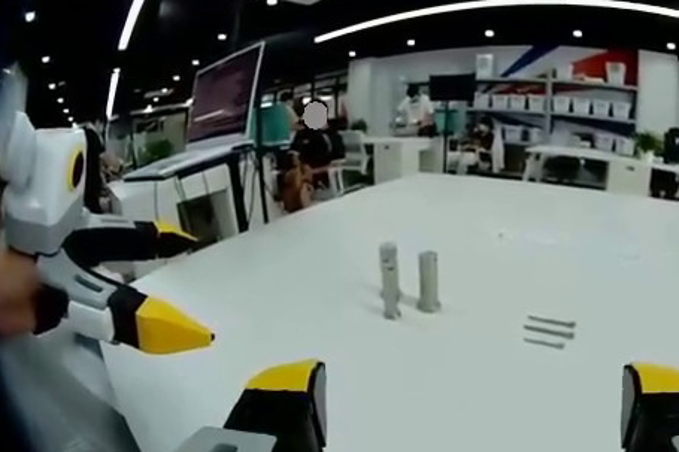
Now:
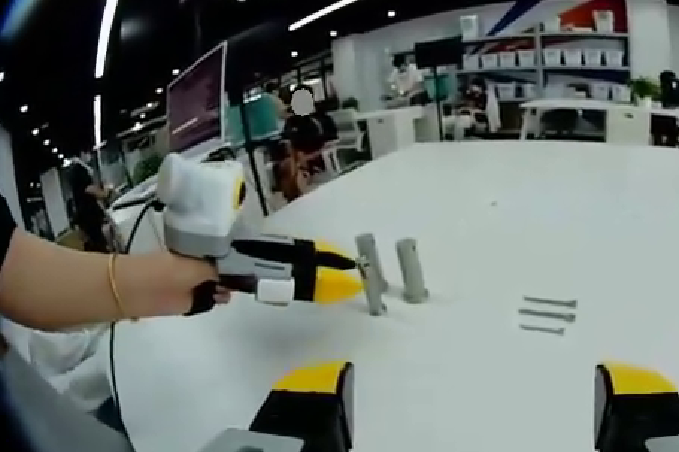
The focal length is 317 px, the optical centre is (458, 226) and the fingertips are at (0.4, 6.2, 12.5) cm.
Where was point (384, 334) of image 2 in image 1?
[397, 336]
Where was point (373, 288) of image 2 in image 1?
[391, 294]
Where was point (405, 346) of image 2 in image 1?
[416, 348]
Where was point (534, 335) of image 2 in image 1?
[536, 348]
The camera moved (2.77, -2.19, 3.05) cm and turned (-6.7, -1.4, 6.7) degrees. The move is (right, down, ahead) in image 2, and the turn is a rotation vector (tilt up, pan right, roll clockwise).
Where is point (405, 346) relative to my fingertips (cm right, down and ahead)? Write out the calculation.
Match in image 1: (416, 348)
Lens distortion: small
Without the rotation = (416, 348) rotated by (6.7, 1.4, -6.7) degrees = (437, 310)
Parallax in y = 310 − 346 = -36 px
Pixels from centre = 310 − 226 = 84 px
Depth = (focal length × move down − pixels from centre × move ahead) ÷ parallax = (317 × (-2.19) − 84 × 3.05) ÷ (-36) = (-694.23 − 256.2) ÷ (-36) = -950.43 ÷ (-36) = 26.4 cm
Right of the camera ≈ -4.8 cm
Down from the camera ≈ 10.7 cm
Offset = (right, down, depth) − fingertips = (-4.8, 10.7, 26.4) − (0.4, 6.2, 12.5) = (-5.2, 4.5, 13.9) cm
Between the fingers? no
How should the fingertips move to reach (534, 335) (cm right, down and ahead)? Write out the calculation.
Match in image 1: (536, 348)
Lens distortion: small
Without the rotation = (536, 348) rotated by (6.7, 1.4, -6.7) degrees = (553, 298)
Parallax in y = 298 − 335 = -37 px
Pixels from centre = 298 − 226 = 72 px
Depth = (focal length × move down − pixels from centre × move ahead) ÷ parallax = (317 × (-2.19) − 72 × 3.05) ÷ (-37) = (-694.23 − 219.6) ÷ (-37) = -913.83 ÷ (-37) = 24.7 cm
Right of the camera ≈ 6.3 cm
Down from the camera ≈ 9.1 cm
Offset = (right, down, depth) − fingertips = (6.3, 9.1, 24.7) − (0.4, 6.2, 12.5) = (5.9, 2.9, 12.2) cm
Between the fingers? no
